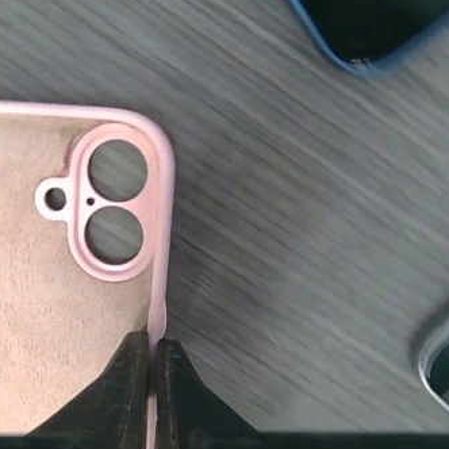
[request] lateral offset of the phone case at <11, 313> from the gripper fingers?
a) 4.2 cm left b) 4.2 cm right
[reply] a)
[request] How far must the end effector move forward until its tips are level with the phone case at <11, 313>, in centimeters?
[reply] 1.2 cm.
